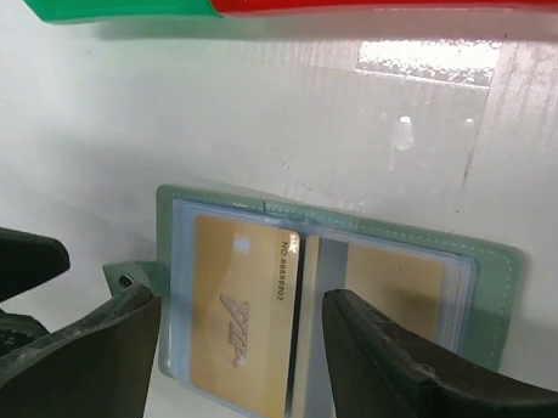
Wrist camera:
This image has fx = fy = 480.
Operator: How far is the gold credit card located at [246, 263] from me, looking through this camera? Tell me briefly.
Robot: Estimated at 0.209 m.
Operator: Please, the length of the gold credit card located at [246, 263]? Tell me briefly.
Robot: Looks like 0.085 m.
